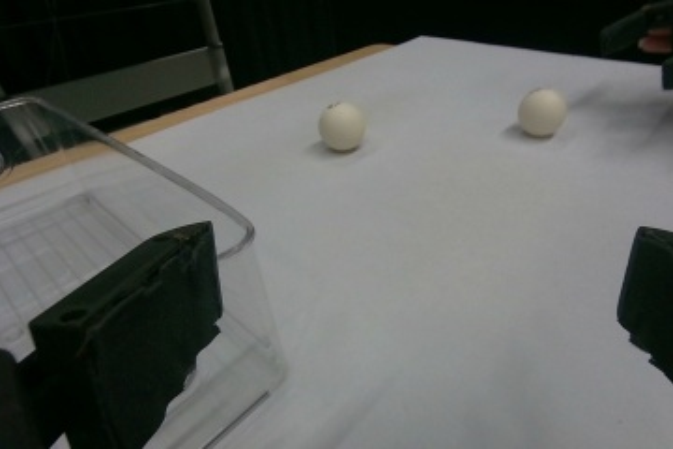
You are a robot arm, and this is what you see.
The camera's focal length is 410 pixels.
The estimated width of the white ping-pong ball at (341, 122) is 4 cm.
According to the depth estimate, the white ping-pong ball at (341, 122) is 33 cm from the camera.
